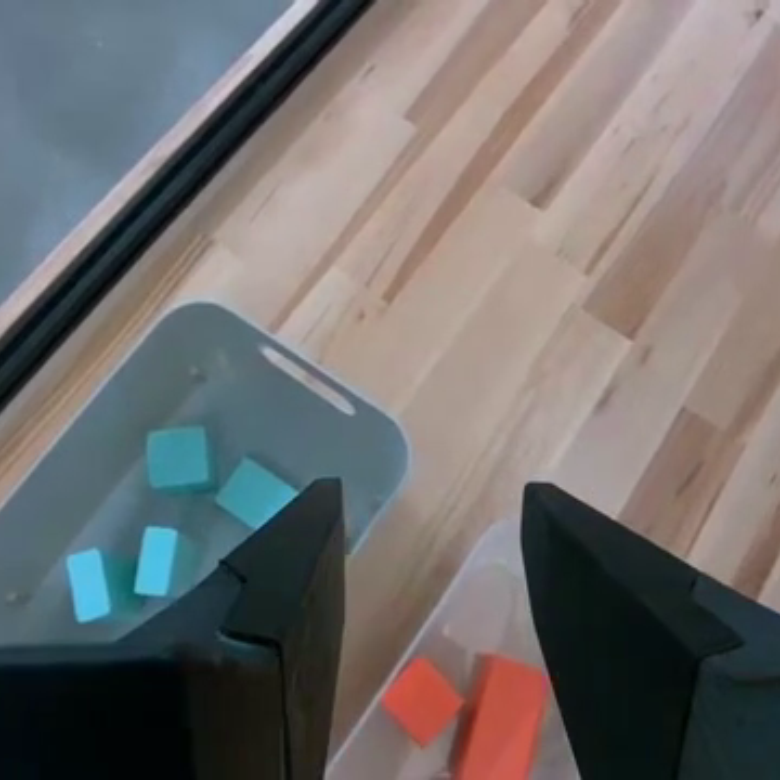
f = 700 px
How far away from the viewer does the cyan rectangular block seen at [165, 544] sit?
31.7 centimeters
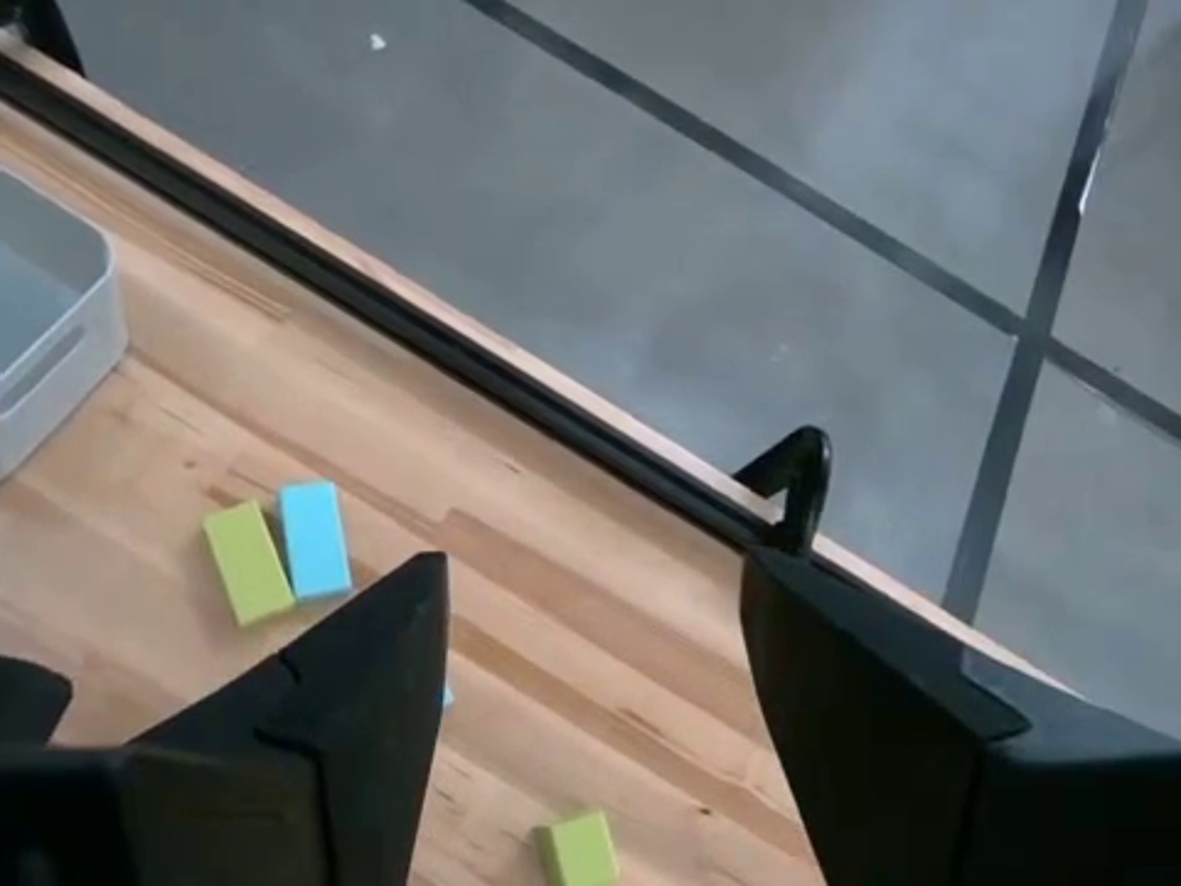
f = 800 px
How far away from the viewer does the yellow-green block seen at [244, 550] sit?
41.6 centimeters
